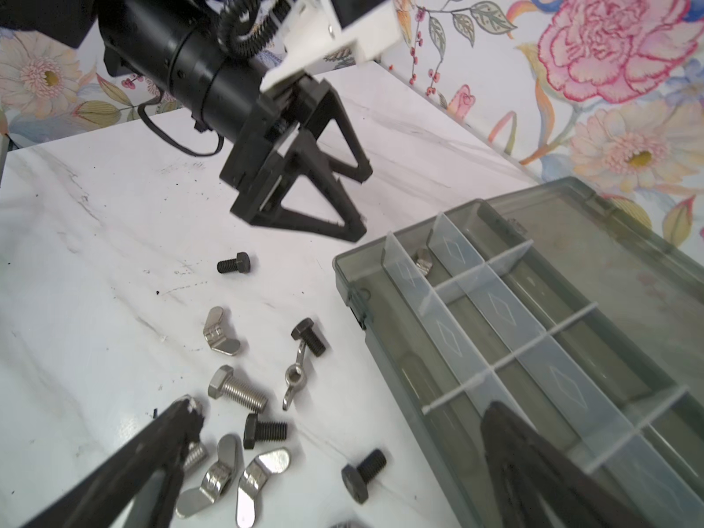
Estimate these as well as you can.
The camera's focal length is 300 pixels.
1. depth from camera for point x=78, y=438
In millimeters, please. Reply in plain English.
Point x=78, y=438 has a depth from the camera of 240 mm.
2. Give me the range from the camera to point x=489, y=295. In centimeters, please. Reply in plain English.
The estimated depth of point x=489, y=295 from the camera is 30.2 cm.
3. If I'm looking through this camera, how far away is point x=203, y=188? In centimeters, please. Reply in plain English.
Point x=203, y=188 has a depth from the camera of 41.1 cm.
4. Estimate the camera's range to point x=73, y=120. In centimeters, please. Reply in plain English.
Measured from the camera, point x=73, y=120 is 49.6 cm away.
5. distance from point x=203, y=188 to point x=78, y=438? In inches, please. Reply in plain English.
The 3D distance between point x=203, y=188 and point x=78, y=438 comes to 11.6 in.
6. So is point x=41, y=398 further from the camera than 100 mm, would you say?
Yes
